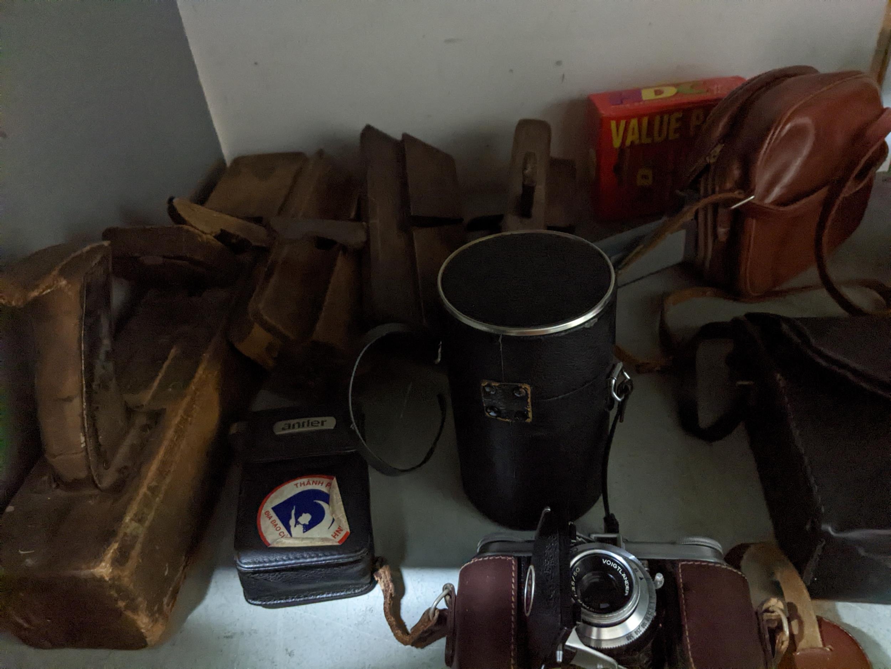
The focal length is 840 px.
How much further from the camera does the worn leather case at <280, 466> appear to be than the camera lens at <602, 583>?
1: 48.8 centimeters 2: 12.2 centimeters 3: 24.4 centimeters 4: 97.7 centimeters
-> 2: 12.2 centimeters
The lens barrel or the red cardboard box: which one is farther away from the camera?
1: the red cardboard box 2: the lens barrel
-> 1: the red cardboard box
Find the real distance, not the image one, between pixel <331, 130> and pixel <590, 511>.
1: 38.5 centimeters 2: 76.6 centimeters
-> 1: 38.5 centimeters
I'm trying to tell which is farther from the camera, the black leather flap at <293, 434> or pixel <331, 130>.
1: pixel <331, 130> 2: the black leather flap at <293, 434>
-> 1: pixel <331, 130>
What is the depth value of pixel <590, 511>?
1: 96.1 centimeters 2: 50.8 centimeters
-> 2: 50.8 centimeters
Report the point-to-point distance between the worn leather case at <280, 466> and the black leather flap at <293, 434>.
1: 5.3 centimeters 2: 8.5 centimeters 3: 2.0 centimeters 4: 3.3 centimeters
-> 3: 2.0 centimeters
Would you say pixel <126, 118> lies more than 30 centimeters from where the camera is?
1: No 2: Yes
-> 2: Yes
